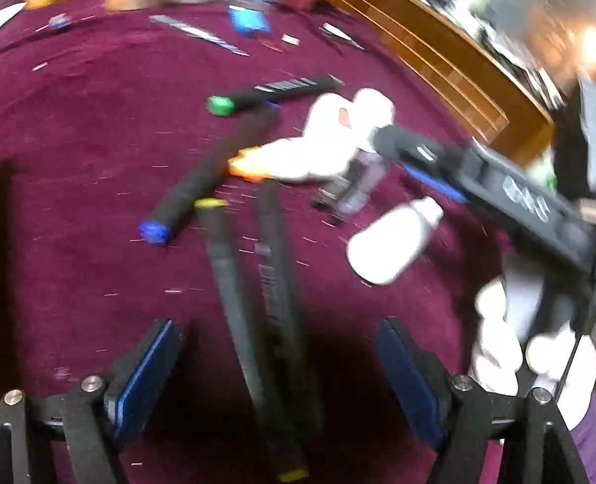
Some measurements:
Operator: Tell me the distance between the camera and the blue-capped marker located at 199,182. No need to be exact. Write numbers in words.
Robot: seventeen centimetres
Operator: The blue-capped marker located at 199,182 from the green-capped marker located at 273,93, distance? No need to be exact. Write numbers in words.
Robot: twelve centimetres
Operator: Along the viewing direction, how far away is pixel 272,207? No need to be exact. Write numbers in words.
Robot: eighteen centimetres
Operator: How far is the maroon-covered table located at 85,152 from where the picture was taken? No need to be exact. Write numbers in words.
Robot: seventeen centimetres
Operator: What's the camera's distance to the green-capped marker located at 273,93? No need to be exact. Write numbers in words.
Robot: twenty-four centimetres
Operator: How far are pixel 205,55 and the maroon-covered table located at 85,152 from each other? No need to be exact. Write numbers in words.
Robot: seventeen centimetres
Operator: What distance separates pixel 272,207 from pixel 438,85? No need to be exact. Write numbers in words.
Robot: ninety-two centimetres
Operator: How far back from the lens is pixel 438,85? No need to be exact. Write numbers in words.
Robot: eighty-one centimetres
